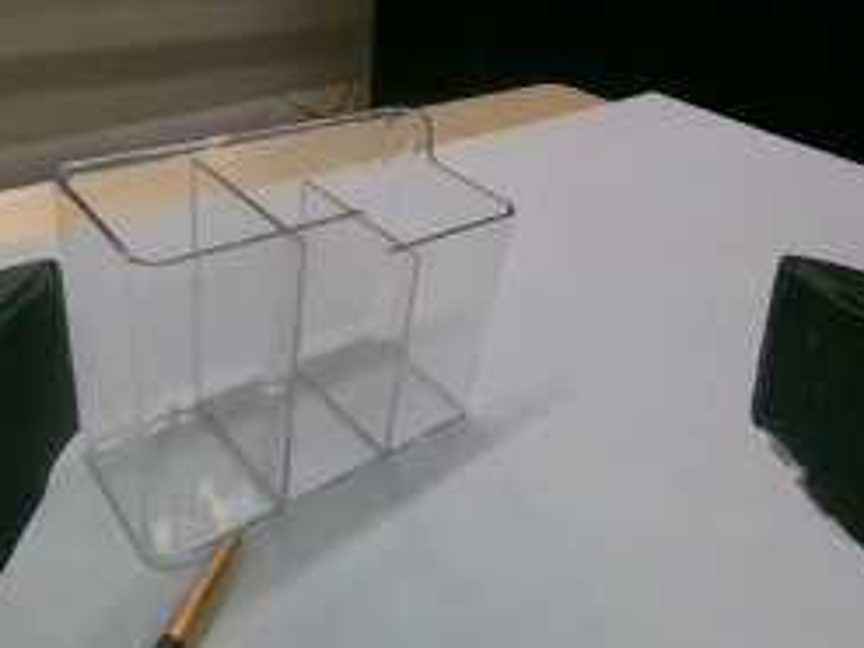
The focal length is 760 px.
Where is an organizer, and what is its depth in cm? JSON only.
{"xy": [285, 250], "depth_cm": 18.3}
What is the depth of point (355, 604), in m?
0.21
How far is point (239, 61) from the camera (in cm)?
177.6
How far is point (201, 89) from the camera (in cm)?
173.7
